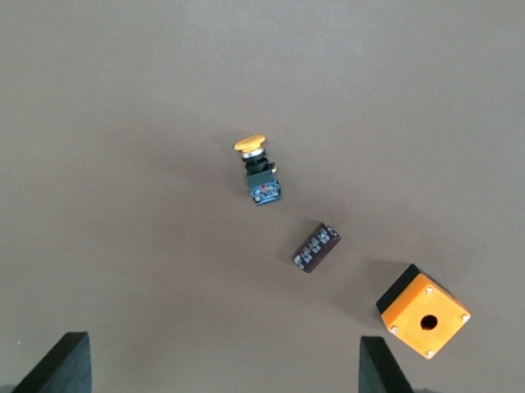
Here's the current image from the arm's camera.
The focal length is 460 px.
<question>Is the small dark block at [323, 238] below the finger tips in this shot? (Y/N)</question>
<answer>N.</answer>
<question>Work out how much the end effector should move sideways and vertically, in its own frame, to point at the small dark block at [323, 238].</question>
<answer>Right by 95 mm, then down by 61 mm.</answer>
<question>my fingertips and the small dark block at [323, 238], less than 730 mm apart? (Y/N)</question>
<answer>Y.</answer>
